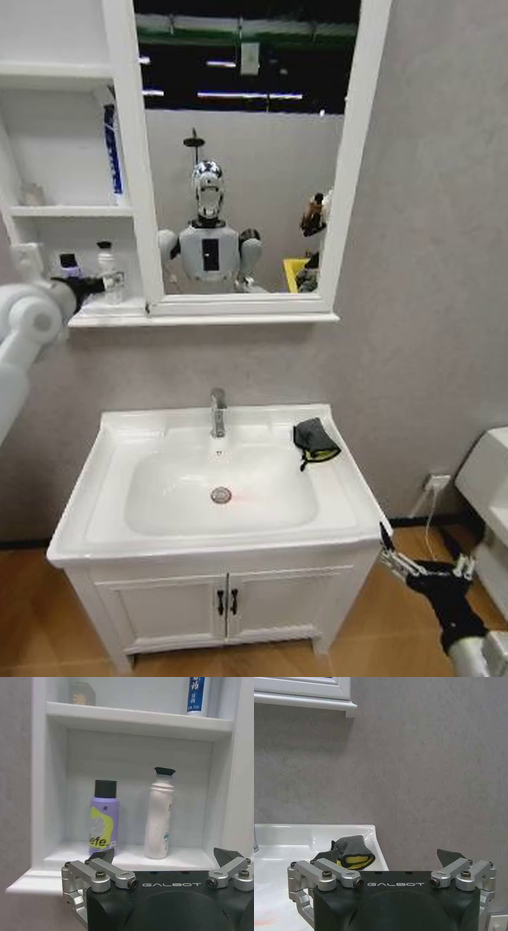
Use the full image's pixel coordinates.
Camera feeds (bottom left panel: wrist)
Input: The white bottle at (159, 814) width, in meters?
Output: 0.038 meters
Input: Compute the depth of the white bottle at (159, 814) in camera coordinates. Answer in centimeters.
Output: 33.9 centimeters
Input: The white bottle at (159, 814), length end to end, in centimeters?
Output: 14.6 centimeters
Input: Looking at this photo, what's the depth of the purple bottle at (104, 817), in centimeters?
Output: 32.7 centimeters
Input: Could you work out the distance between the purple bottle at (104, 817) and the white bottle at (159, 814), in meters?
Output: 0.085 meters
